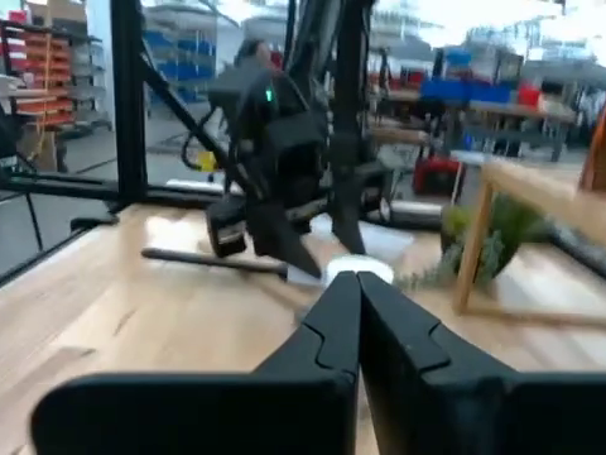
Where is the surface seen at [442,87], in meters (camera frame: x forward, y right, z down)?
(3.635, 1.248, -1.247)

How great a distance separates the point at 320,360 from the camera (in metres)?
0.063

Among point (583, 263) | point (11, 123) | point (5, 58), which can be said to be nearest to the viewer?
point (583, 263)

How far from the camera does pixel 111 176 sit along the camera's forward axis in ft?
2.398

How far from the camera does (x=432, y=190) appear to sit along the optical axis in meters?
3.685

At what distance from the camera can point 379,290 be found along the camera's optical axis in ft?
0.303

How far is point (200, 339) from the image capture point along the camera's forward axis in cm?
36.3

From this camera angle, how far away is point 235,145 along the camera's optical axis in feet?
1.386

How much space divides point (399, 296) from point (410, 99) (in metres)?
3.813

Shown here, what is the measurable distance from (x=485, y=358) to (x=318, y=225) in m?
0.574

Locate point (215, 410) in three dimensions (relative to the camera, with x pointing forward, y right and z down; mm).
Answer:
(35, -7, 16)

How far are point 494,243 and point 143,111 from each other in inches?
21.61

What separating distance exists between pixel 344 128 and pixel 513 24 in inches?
170.84

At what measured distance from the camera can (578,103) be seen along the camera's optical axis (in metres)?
3.974

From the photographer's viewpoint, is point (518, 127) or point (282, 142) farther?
point (518, 127)

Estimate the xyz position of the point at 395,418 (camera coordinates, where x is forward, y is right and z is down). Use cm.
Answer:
(7.2, 1.6, 3.4)

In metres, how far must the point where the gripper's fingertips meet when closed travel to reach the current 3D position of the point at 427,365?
0.048

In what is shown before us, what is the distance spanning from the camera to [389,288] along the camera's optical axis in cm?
9.4

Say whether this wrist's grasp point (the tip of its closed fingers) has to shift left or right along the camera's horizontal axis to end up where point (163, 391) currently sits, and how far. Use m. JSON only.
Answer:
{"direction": "left", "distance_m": 0.027}

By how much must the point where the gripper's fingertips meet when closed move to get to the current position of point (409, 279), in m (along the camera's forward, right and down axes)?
(0.390, 0.115, 0.045)

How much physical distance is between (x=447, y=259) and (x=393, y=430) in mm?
471

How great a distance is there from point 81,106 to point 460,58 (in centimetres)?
357.7

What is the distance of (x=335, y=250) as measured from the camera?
1.859 feet

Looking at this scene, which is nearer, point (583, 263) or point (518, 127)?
point (583, 263)

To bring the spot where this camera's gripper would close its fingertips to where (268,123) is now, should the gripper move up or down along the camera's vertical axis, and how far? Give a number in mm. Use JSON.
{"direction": "up", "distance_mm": 121}

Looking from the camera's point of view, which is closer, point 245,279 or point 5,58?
point 245,279

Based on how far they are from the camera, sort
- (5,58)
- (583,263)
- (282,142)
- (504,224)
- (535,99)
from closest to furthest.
(282,142) < (504,224) < (583,263) < (5,58) < (535,99)
